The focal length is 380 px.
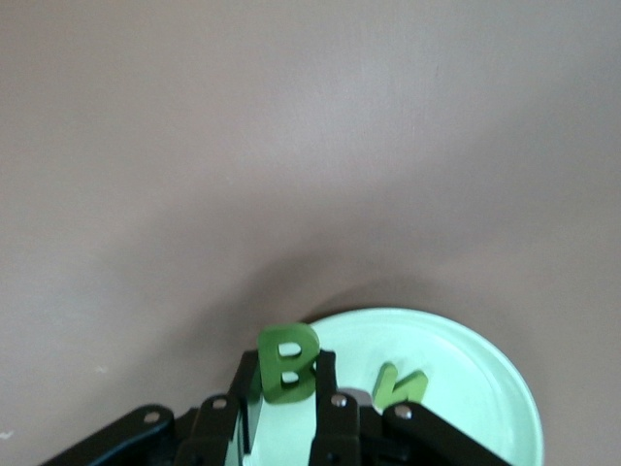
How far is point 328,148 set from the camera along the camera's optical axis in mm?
221

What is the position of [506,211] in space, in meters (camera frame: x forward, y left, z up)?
(0.228, -0.118, 0.014)

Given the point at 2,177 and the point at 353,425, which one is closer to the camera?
the point at 353,425

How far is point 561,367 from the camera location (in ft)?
0.80

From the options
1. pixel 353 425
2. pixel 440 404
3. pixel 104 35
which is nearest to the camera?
pixel 353 425

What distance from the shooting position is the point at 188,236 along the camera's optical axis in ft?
0.75

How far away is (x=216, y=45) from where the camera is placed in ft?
0.69

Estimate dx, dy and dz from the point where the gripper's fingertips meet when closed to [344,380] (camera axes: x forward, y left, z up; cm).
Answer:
(7.7, -3.1, -3.4)

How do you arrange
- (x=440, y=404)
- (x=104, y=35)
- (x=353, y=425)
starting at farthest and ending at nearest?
(x=440, y=404) → (x=104, y=35) → (x=353, y=425)

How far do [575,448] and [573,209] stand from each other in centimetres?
16.4

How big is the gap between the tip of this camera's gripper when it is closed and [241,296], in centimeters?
8.2

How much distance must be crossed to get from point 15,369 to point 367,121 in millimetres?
273

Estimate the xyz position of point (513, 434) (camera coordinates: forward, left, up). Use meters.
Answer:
(0.233, -0.126, -0.125)

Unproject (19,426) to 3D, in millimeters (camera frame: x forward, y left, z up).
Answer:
(247, 194, -127)

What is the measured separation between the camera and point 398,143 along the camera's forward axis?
22.1cm

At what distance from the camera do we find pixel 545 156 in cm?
22.3

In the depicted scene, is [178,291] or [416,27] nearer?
[416,27]

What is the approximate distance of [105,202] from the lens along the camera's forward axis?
22.5 centimetres

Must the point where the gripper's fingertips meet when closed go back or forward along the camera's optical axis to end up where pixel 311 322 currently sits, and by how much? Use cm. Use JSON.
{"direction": "forward", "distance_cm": 7.5}

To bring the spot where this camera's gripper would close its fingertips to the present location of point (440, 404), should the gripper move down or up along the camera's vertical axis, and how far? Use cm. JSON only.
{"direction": "down", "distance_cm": 5.1}

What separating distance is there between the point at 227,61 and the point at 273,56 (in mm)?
26

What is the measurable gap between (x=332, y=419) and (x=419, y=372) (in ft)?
0.49

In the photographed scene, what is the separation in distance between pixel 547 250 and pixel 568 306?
0.04 m

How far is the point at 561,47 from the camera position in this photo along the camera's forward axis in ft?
0.70

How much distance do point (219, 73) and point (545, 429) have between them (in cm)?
31.0

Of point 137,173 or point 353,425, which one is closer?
point 353,425

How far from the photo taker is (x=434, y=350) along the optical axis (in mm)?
235
